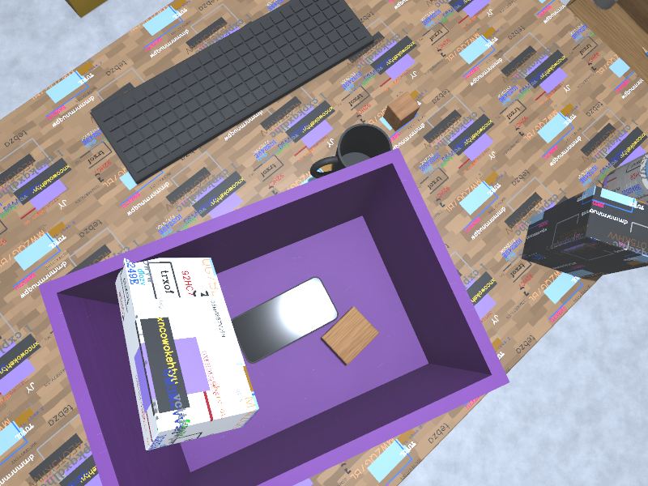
Operator: Compared with the keyboard @ 228,83, is the box @ 182,351 farther from the camera?
Robot: no
Operator: Compared with the spot at 428,37, is the spot at 172,449 farther from the camera?
Robot: no
Operator: Compared with the spot at 383,413, is the spot at 91,257 farther from the camera?
Robot: yes
Operator: Compared with the spot at 253,416, is the spot at 511,394 farther from the camera?
Robot: yes
Operator: What's the z-distance of the phone @ 283,319 from the camera? A rough figure will do.
Robot: 66 cm
Operator: For this image, determine the depth of the spot at 616,187. A rough figure will do.
Robot: 71 cm
Operator: How far does the keyboard @ 228,83 sit from the box @ 182,351? A rough figure will do.
Robot: 46 cm
